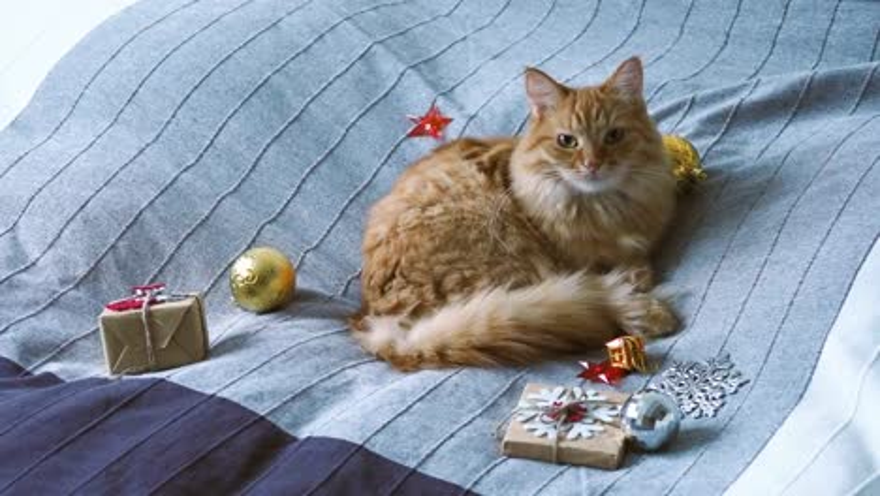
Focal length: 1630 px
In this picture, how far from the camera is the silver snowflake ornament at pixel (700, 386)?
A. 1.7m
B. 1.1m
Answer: A
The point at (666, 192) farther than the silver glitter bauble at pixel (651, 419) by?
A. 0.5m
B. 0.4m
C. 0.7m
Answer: B
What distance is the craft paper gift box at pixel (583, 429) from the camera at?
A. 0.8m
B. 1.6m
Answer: B
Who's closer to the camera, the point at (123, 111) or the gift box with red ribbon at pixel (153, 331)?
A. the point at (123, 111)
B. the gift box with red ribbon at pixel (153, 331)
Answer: B
